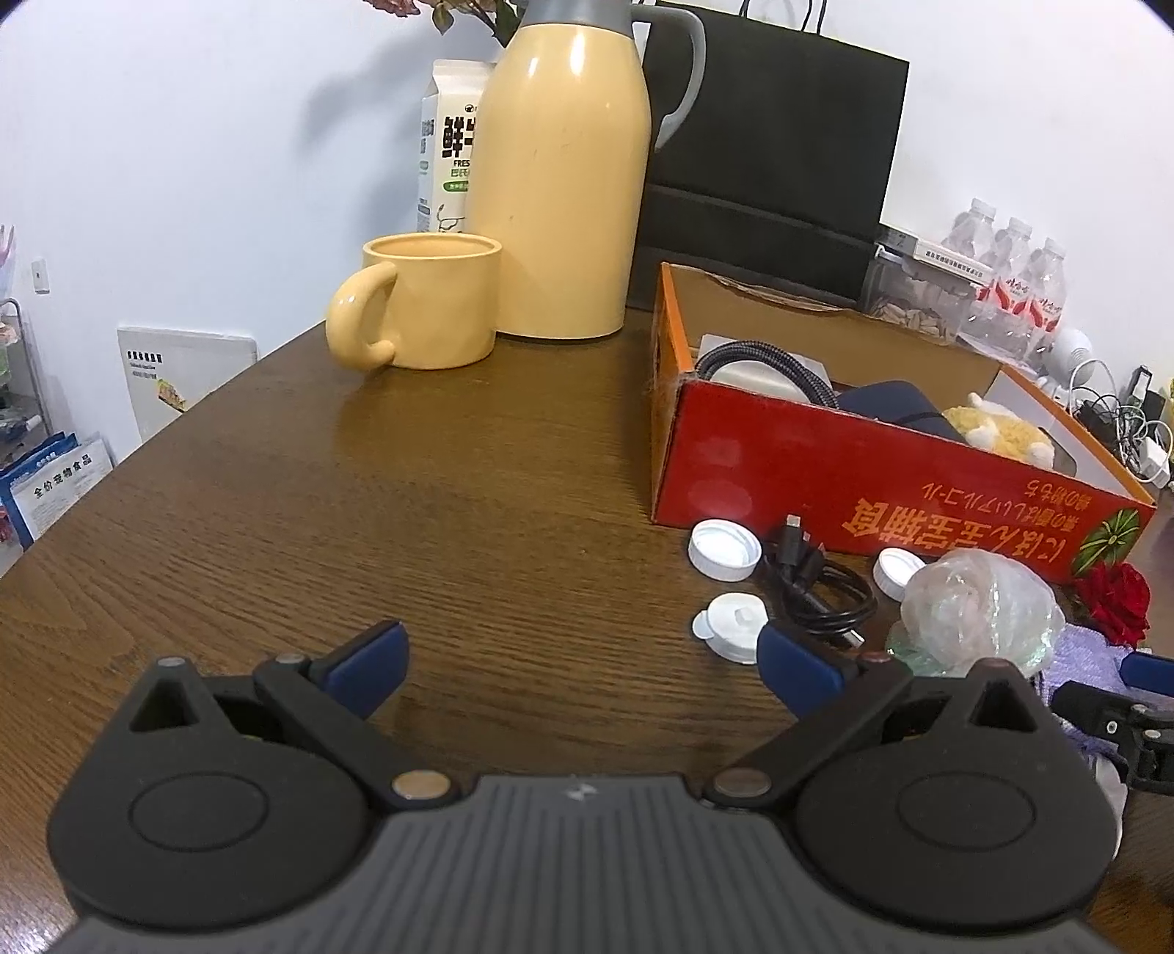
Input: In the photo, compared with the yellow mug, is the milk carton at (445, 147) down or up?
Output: up
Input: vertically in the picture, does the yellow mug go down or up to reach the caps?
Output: down
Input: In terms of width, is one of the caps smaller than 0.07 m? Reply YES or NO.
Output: YES.
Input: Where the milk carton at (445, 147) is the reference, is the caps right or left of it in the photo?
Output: right
